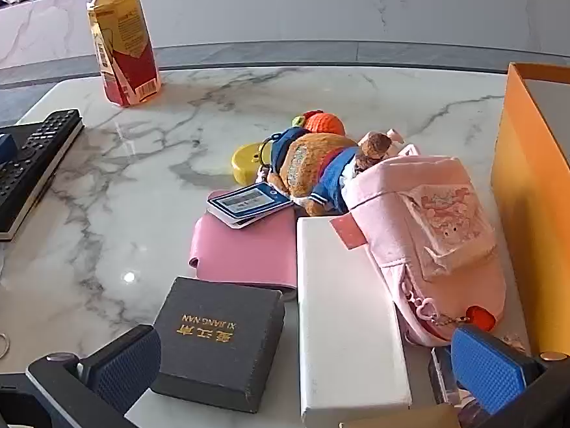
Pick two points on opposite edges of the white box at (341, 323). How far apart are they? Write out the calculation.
True size ≈ 5.7 cm
Edges: (299, 326), (396, 320)
Apparent size = √((396 - 299)² + (326 - 320)²) = 97 px
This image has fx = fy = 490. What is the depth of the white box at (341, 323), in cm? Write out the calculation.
Depth = focal length · true size / apparent size = 490 · 5.7 / 97 = 28.8 cm
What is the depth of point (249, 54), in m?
1.67
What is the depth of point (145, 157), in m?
0.48
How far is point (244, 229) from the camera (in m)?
0.36
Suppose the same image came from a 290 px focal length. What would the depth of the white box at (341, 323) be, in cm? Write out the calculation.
Depth = focal length · true size / apparent size = 290 · 5.7 / 97 = 17.0 cm
